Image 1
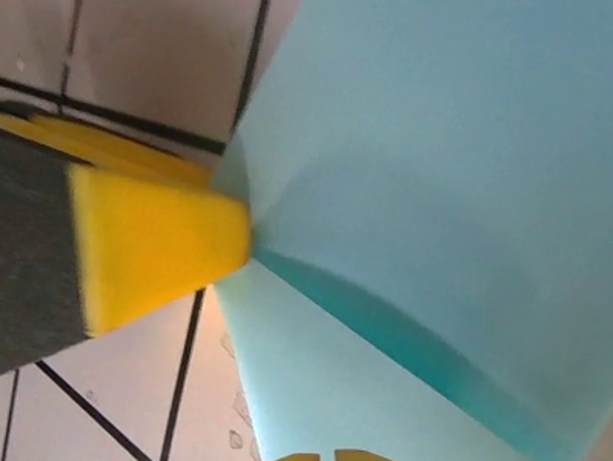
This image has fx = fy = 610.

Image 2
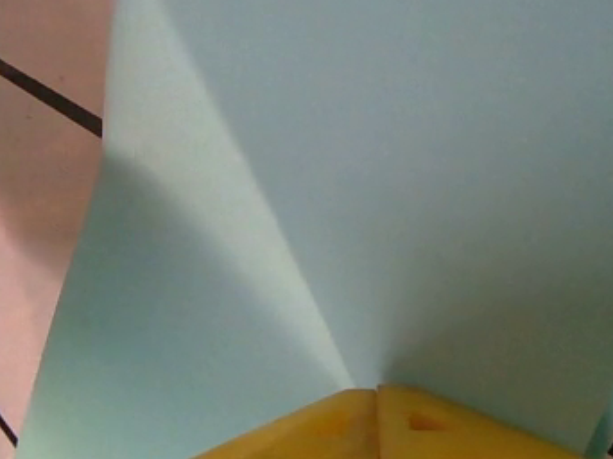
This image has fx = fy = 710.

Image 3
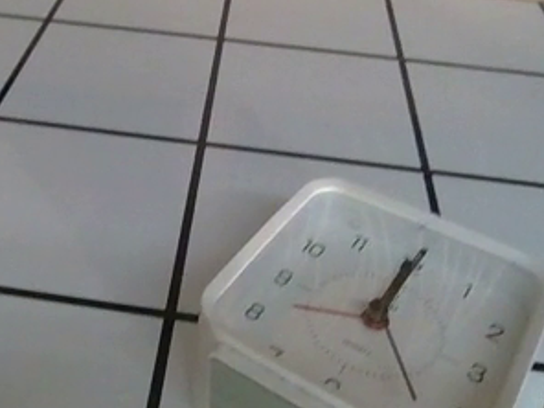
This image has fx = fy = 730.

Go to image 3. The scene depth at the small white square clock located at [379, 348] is 21.2 cm.
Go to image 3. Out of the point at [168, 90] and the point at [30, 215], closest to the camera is the point at [30, 215].
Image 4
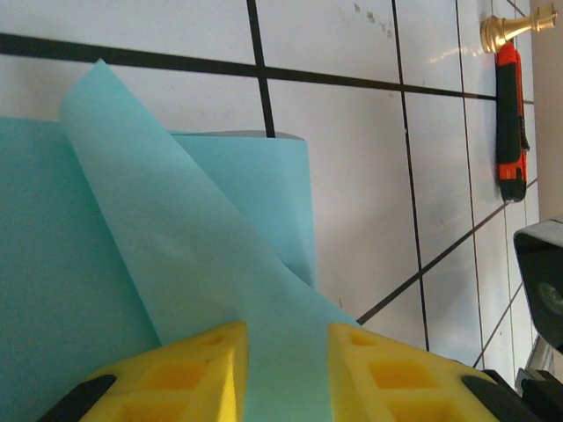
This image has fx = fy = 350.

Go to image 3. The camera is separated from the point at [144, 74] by 36.9 cm.
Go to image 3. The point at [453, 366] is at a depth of 21.0 cm.
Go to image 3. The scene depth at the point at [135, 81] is 36.2 cm.
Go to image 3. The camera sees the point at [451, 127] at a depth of 36.5 cm.
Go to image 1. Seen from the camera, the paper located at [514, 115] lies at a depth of 11.6 cm.
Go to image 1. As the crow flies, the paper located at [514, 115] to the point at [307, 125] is 5.2 cm.
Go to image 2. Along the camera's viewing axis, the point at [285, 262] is 10.6 cm out.
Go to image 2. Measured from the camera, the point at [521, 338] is 7.8 cm away.
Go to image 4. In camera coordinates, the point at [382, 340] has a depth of 7.9 cm.
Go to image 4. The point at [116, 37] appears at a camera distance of 7.8 cm.
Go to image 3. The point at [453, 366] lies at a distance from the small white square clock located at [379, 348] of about 2.0 cm.
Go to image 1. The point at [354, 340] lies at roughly 13.7 cm from the camera.
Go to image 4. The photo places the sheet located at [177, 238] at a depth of 8.4 cm.
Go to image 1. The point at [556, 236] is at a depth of 10.9 cm.
